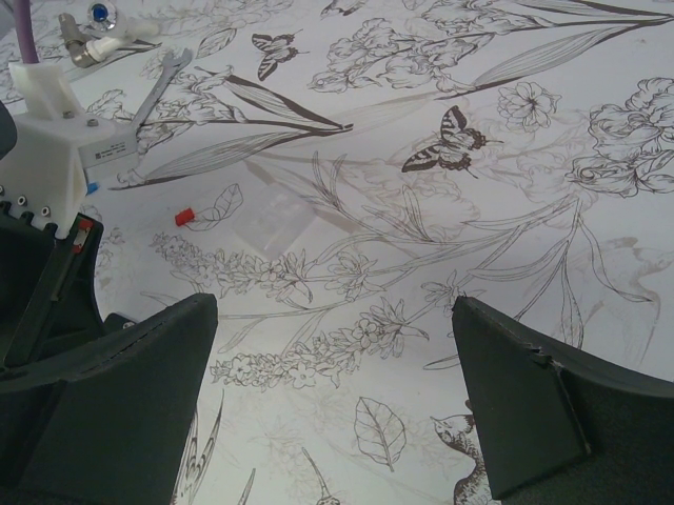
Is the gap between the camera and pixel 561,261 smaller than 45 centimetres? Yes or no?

Yes

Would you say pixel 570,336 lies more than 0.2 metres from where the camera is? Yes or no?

Yes

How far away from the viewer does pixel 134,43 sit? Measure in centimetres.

58.6

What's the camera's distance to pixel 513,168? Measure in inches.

13.9

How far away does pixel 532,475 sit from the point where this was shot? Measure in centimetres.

8.9

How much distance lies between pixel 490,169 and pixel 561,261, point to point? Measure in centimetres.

10.0

